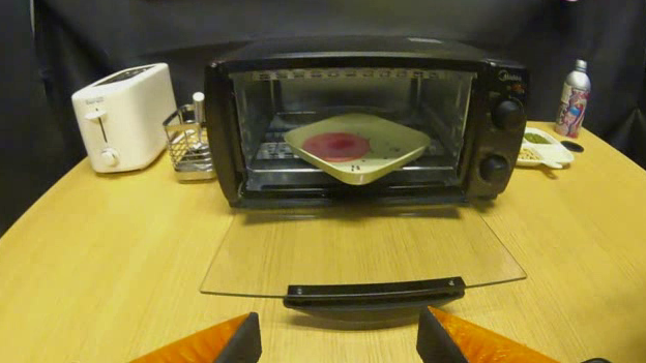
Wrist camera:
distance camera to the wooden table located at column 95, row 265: 28.6cm
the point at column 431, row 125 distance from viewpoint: 42.2cm
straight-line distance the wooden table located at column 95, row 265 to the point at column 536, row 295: 43.8cm
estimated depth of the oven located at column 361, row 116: 43.9cm
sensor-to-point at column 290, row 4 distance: 56.6cm
